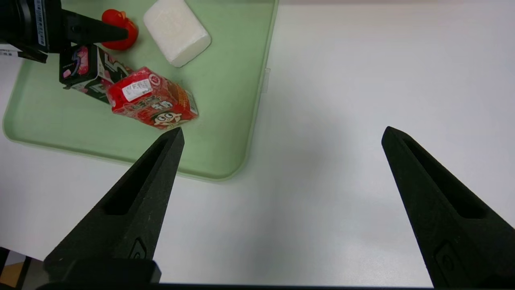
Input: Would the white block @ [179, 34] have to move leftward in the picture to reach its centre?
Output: no
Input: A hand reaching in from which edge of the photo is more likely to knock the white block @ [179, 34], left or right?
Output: left
